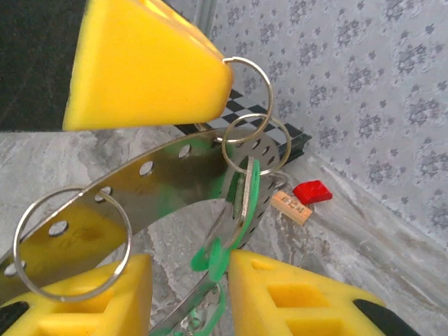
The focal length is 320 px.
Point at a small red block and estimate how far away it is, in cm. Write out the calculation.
Position in the image: (310, 190)
Edge pixels: (309, 181), (315, 203)
Span in pixels = sqrt((315 - 309)^2 + (203 - 181)^2) = 23 px
Real span ≈ 3.8 cm
Distance = focal length * real span / span in pixels = 320 * 3.8 / 23 = 52.9 cm
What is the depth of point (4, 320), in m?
0.059
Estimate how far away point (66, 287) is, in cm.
7.1
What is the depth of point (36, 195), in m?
0.442
